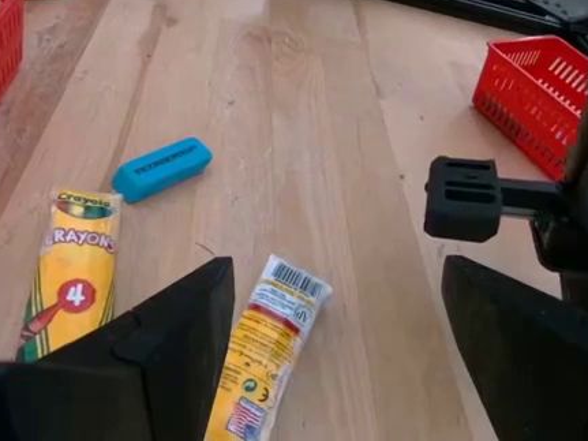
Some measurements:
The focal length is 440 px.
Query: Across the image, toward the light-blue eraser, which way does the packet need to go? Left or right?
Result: left
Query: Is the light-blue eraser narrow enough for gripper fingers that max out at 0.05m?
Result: yes
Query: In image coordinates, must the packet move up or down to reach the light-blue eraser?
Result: up
